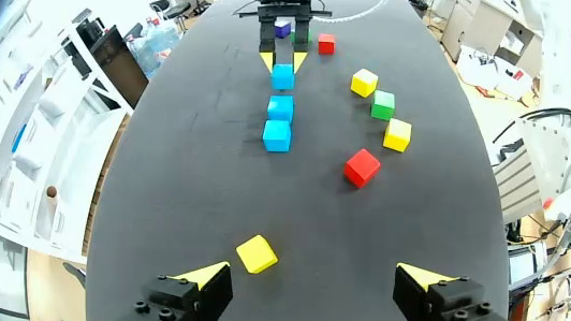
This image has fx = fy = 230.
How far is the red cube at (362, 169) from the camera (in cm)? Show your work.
Actual span: about 3.3 cm
Edge pixels: (351, 158), (371, 178)
Span in pixels = sqrt((371 - 351)^2 + (178 - 158)^2) = 28 px
Depth = focal length * actual span / span in pixels = 230 * 3.3 / 28 = 27.1 cm
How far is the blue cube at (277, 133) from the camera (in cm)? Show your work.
Actual span: about 4.1 cm
Edge pixels: (277, 120), (277, 151)
Span in pixels = 151 - 120 = 31 px
Depth = focal length * actual span / span in pixels = 230 * 4.1 / 31 = 30.4 cm
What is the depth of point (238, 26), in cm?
45.3
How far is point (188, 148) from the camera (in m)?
0.306
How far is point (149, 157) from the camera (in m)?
0.303
